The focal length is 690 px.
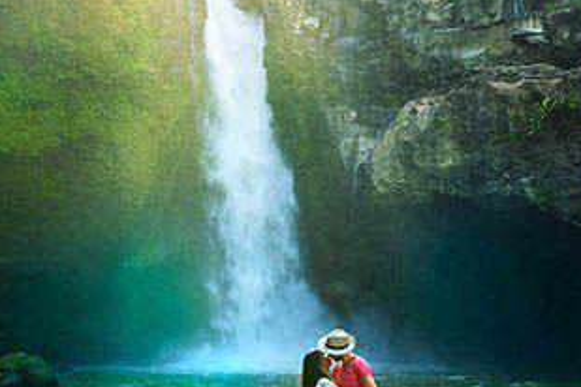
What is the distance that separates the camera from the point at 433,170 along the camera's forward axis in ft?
68.7

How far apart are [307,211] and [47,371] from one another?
11033 mm

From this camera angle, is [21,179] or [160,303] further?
[160,303]

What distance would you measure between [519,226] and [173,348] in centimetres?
1284

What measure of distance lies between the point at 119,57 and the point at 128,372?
33.1 ft

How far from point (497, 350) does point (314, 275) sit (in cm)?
690

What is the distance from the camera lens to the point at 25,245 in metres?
22.0

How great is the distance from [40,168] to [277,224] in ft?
27.3

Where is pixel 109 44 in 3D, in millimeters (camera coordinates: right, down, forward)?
(-5773, -4747, 22343)

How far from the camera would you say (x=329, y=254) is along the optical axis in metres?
25.1

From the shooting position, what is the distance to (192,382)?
726 inches

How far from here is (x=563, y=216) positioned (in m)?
19.3

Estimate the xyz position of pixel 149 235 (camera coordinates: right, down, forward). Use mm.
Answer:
(-4973, 1514, 24178)

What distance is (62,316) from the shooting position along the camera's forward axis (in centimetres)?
2381

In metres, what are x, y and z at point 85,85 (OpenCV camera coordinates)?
(-6.47, -3.38, 21.95)

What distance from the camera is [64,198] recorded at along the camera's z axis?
22047 millimetres

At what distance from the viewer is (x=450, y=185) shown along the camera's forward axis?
68.5 feet

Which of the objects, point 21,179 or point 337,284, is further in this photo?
point 337,284

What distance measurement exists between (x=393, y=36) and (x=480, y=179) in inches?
274

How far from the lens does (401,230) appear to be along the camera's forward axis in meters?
24.0

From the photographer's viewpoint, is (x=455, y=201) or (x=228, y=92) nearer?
(x=455, y=201)
